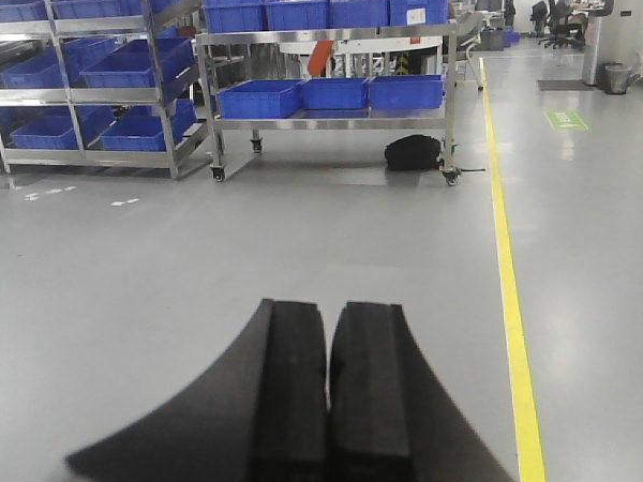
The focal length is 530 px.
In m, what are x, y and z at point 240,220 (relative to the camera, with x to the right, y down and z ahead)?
(-0.400, -0.103, 2.604)

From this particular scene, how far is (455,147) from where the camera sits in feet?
12.007

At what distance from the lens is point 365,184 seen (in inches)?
118.15

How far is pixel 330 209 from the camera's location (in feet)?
8.783

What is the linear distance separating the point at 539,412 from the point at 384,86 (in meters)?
2.224

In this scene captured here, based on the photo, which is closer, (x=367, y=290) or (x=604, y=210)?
(x=367, y=290)

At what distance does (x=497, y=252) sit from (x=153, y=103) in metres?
2.084

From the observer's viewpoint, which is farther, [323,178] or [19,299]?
[323,178]

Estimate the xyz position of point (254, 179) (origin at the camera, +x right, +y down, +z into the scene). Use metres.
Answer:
(-0.404, -0.372, 3.171)

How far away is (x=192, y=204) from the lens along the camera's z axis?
284.0cm

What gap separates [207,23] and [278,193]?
1.137 m

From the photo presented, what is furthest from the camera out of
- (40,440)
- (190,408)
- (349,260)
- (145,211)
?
(145,211)

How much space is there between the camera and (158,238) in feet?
7.998

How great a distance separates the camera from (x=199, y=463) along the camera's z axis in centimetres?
6.2

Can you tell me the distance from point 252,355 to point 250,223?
8.170 feet

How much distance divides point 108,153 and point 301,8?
4.783 feet

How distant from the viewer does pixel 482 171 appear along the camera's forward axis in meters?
3.131

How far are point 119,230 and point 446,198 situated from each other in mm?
1643

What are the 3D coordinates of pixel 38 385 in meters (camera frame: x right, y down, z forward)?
(-0.817, 0.415, 1.542)

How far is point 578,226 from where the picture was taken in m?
2.406

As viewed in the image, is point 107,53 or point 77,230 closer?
point 77,230

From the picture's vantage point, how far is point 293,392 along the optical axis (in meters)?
0.084

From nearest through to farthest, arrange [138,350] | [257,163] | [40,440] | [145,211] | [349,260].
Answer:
[40,440], [138,350], [349,260], [145,211], [257,163]
